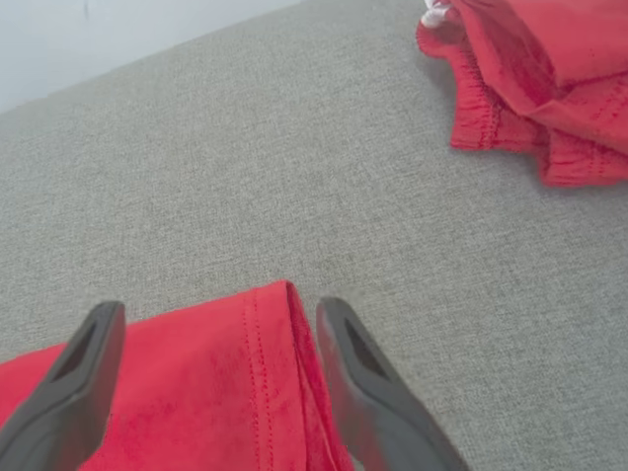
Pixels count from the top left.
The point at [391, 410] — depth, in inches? Estimated at 3.1in.
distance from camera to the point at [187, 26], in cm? 55.5cm from the camera.
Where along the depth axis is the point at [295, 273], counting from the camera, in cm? The point at [295, 273] sits about 22.1cm away.
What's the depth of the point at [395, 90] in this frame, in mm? It's about 293mm away.
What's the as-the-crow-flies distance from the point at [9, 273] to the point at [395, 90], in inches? About 9.4in apart.
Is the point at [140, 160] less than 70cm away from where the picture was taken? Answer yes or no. Yes
